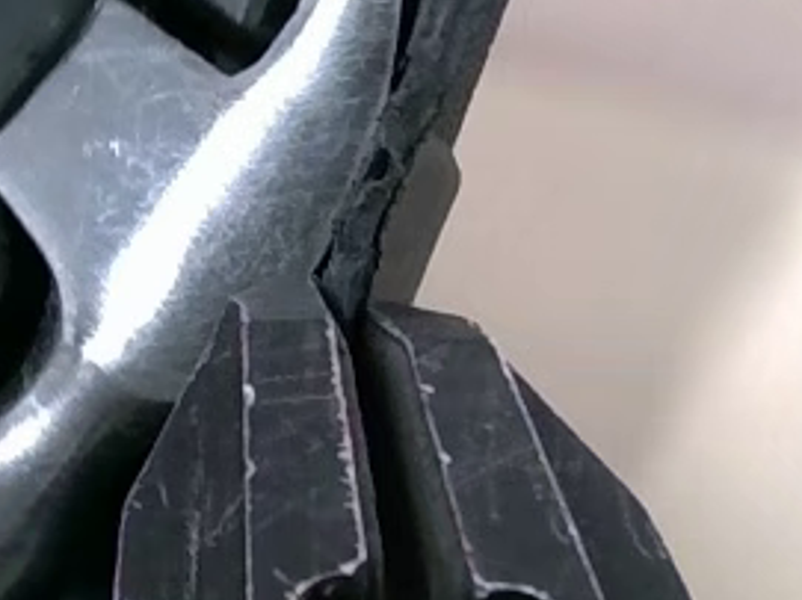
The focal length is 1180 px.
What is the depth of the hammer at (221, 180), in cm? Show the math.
Actual size ~ 3.1 cm
Endpoints: (60, 64), (322, 252)
Size in pixels = sqrt((322 - 60)**2 + (252 - 64)**2) = 322 px
Distance = focal length * actual size / size in pixels = 1180 * 3.1 / 322 = 11.4 cm
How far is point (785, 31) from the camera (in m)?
0.225
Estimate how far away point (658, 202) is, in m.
0.206
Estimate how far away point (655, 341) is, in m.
0.189
